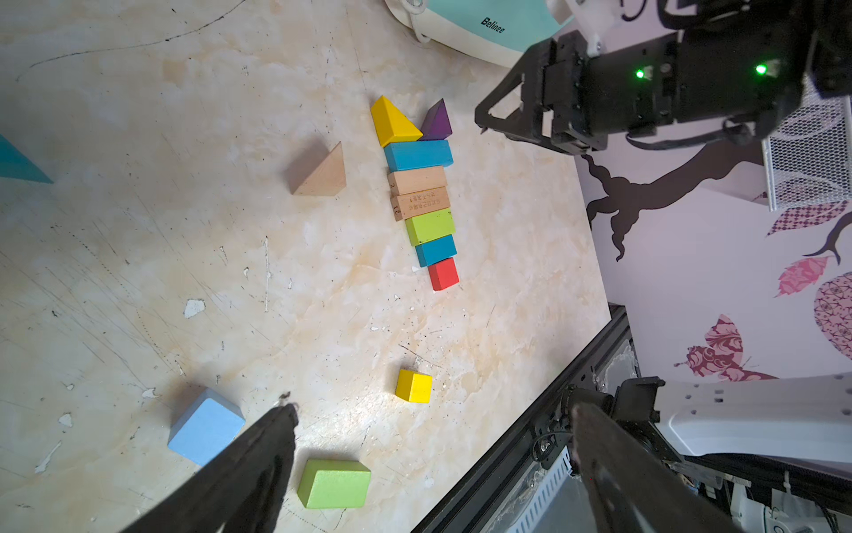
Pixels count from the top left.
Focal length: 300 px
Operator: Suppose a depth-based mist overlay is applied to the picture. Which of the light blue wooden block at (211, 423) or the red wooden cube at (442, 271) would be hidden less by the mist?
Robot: the light blue wooden block
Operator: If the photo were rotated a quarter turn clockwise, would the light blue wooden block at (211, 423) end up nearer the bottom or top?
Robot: top
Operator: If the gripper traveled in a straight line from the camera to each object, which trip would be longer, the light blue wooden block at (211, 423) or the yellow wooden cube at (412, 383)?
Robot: the yellow wooden cube
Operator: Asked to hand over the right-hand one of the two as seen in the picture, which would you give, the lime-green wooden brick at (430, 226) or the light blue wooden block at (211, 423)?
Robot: the lime-green wooden brick
